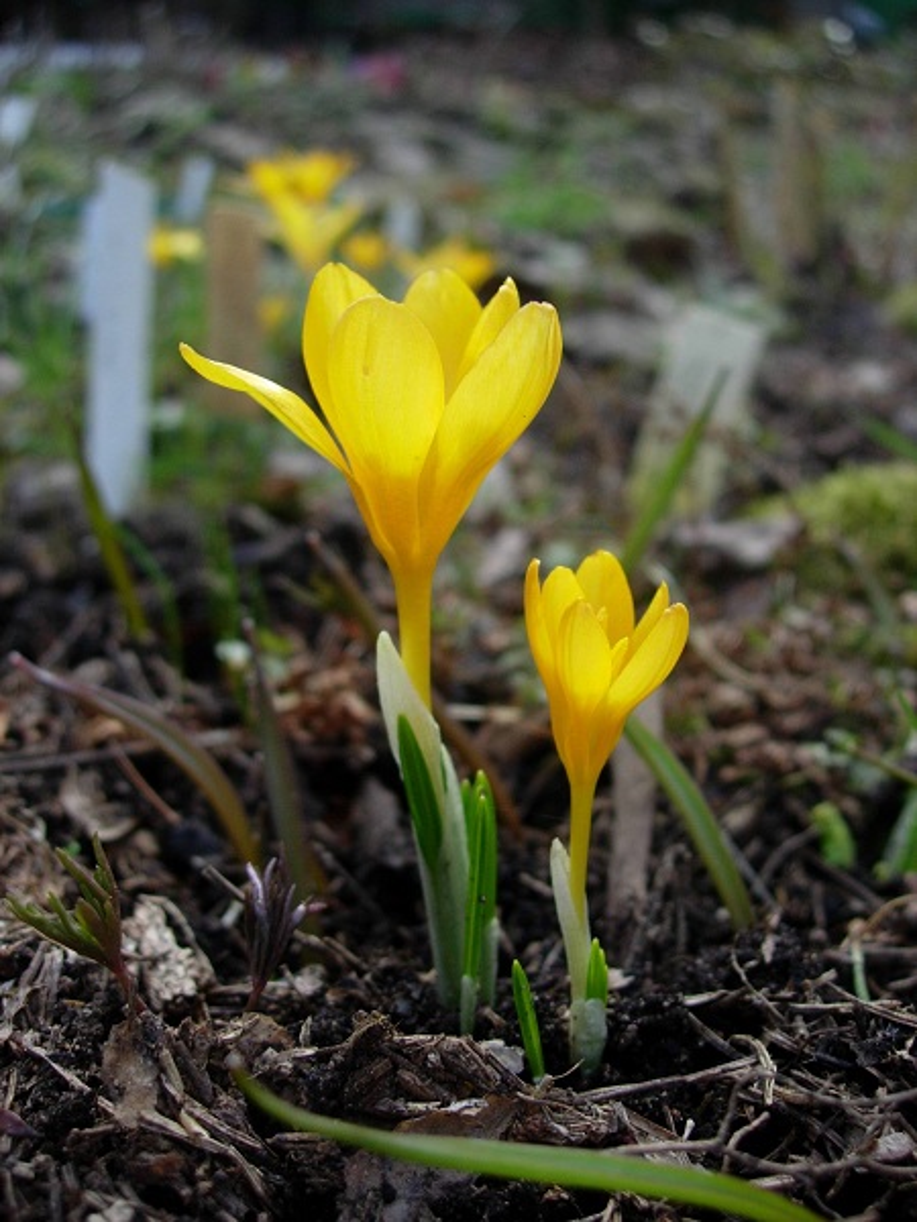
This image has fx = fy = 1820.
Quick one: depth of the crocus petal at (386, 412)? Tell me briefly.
Approximately 9.4 inches.
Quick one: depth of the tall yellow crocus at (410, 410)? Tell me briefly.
Approximately 9.4 inches.
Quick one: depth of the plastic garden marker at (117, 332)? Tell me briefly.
Approximately 18.5 inches.
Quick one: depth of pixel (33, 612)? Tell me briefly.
Approximately 17.0 inches.
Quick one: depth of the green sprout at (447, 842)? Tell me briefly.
Approximately 10.6 inches.
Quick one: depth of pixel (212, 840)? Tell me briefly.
Approximately 13.0 inches.
